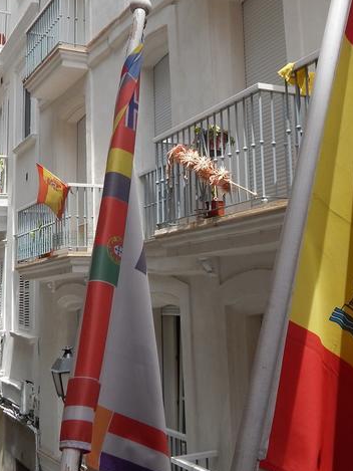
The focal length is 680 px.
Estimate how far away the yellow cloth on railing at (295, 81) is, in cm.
514.5
